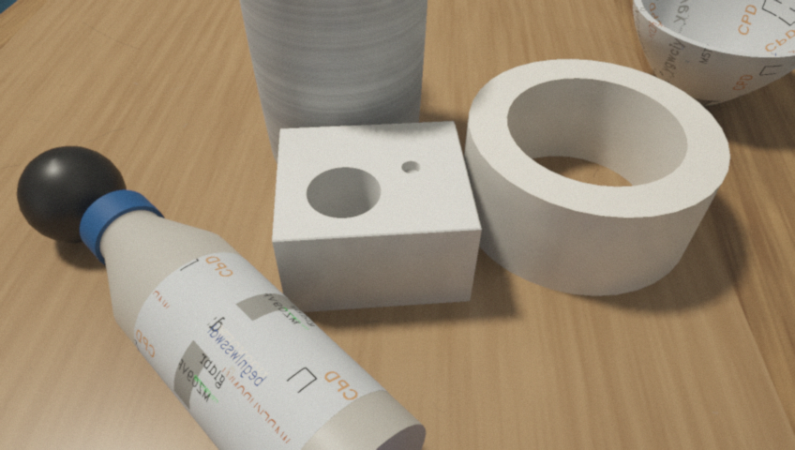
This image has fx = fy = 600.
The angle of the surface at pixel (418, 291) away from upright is 0°.
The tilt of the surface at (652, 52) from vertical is 30°.
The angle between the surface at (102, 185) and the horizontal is 62°.
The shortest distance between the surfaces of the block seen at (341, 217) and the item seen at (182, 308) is 6mm.
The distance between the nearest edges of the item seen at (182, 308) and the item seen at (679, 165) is 89mm.
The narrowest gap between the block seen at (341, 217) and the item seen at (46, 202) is 71mm.
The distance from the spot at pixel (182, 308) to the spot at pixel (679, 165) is 208mm.
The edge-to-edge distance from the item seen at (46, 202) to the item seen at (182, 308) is 10mm.
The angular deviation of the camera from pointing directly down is 43°.
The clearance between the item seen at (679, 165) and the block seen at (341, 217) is 5mm.
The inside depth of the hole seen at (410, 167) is 5mm.
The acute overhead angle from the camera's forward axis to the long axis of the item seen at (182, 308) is 46°.
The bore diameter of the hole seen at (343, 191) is 29mm.
